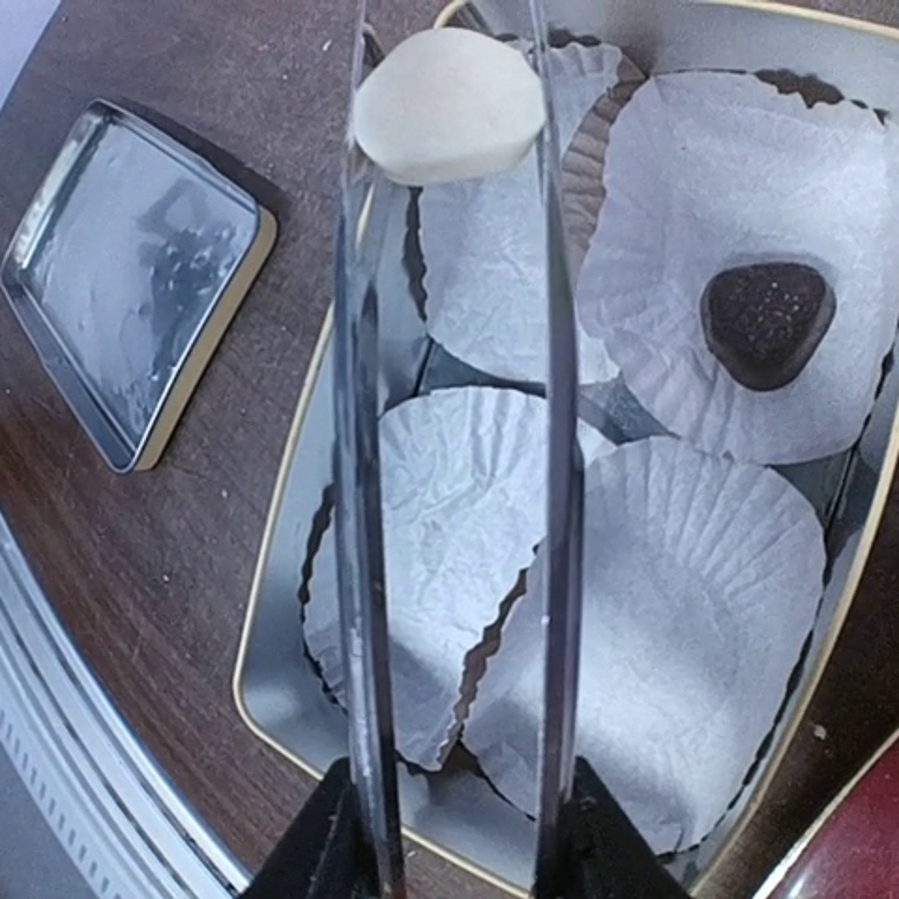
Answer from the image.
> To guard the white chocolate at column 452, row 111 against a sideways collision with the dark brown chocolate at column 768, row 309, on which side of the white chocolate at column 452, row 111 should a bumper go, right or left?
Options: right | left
right
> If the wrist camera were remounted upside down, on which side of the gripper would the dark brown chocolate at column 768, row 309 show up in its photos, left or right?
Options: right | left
left
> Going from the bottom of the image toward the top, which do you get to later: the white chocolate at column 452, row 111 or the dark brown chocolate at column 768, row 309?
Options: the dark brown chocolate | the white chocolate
the white chocolate
